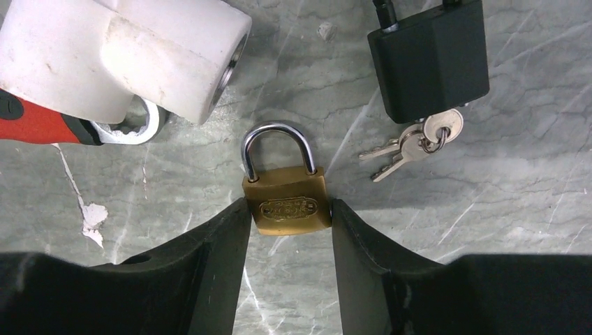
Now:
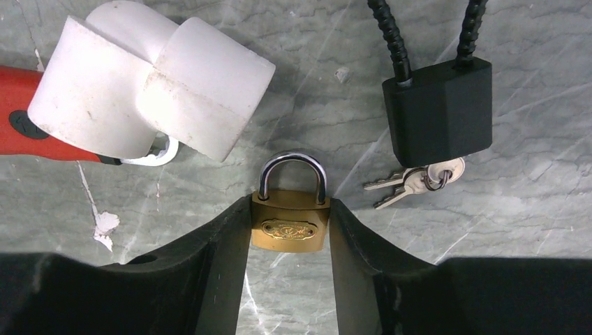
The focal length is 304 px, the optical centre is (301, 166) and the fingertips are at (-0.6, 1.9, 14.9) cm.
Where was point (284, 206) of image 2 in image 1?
[277, 184]
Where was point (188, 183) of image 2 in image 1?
[174, 165]
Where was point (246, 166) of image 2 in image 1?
[233, 142]
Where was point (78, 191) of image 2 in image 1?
[62, 182]
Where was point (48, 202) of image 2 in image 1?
[32, 196]
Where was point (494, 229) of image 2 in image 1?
[501, 197]
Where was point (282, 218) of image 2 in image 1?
[277, 197]
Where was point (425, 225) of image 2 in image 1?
[427, 196]
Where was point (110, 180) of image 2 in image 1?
[94, 167]
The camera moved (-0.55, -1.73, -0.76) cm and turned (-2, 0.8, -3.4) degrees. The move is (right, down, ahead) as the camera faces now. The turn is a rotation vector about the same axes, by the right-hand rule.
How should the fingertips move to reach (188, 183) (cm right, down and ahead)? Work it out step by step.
Same point in image 1: (174, 165)
Lens distortion: small
Corrected for the turn = (174, 165) rotated by (2, -0.8, 3.4) degrees = (169, 147)
Shift in y = 147 - 183 = -36 px
Pixels from centre = 147 - 166 = -19 px
Depth = (focal length × move down - pixels from centre × move ahead) / shift = (304 × (-1.73) - (-19) × (-0.76)) / (-36) = (-525.92 - 14.44) / (-36) = -540.36 / (-36) = 15.0 cm
Right of the camera = (x - centre x) × depth / focal length = (188 - 301) × 15.0 / 304 = -5.6 cm
Down from the camera = (y - centre y) × depth / focal length = (183 - 166) × 15.0 / 304 = 0.8 cm
Offset = (right, down, depth) - fingertips = (-5.6, 0.8, 15.0) - (-0.6, 1.9, 14.9) = (-5.0, -1.1, 0.1) cm
Would the fingertips close on that exact spot? no
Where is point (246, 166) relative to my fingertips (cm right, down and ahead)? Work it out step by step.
Same point in image 1: (233, 142)
Lens distortion: small
Corrected for the turn = (233, 142) rotated by (2, -0.8, 3.4) degrees = (230, 127)
Shift in y = 127 - 166 = -39 px
Pixels from centre = 127 - 166 = -39 px
Depth = (focal length × move down - pixels from centre × move ahead) / shift = (304 × (-1.73) - (-39) × (-0.76)) / (-39) = (-525.92 - 29.64) / (-39) = -555.56 / (-39) = 14.2 cm
Right of the camera = (x - centre x) × depth / focal length = (246 - 301) × 14.2 / 304 = -2.6 cm
Down from the camera = (y - centre y) × depth / focal length = (166 - 166) × 14.2 / 304 = 0.0 cm
Offset = (right, down, depth) - fingertips = (-2.6, 0.0, 14.2) - (-0.6, 1.9, 14.9) = (-2.0, -1.9, -0.7) cm
Would the fingertips close on that exact spot? maybe
